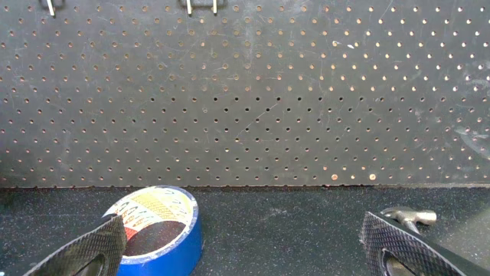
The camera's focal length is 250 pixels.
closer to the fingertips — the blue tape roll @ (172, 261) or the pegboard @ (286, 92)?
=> The blue tape roll
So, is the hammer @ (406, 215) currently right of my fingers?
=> Yes
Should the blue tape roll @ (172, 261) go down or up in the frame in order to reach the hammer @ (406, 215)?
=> Up
